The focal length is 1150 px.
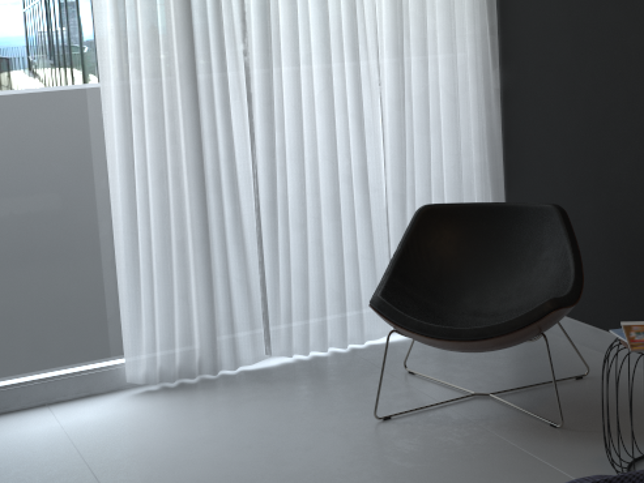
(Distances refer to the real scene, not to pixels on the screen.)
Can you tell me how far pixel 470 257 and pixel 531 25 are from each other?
3.66ft

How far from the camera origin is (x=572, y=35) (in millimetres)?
4716

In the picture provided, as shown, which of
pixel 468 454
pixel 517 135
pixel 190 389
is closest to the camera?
pixel 468 454

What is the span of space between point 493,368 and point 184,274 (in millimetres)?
1324

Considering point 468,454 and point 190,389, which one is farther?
point 190,389

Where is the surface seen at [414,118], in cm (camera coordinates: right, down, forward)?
(42, -56, 517)

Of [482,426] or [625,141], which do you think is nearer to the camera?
[482,426]

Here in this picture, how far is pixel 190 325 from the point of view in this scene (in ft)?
15.9

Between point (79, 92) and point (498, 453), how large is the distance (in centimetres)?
217

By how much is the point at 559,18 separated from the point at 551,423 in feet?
5.69

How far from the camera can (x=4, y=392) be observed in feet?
15.3

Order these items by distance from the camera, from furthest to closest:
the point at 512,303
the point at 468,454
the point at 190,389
the point at 190,389 → the point at 512,303 → the point at 468,454

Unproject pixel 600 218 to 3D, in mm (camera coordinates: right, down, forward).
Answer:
(1154, -94, 4736)

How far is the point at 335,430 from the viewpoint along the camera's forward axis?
4.23 metres

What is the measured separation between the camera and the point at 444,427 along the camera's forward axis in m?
4.17

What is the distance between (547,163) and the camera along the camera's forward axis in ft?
16.5

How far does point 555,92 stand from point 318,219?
3.82 feet

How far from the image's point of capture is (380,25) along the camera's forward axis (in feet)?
16.3

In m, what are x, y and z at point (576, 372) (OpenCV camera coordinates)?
(1.02, 0.53, 4.64)

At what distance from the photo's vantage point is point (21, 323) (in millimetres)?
4704

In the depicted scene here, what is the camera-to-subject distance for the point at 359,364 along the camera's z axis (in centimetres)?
495

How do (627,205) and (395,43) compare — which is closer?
(627,205)

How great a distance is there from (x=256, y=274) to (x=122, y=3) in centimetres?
127
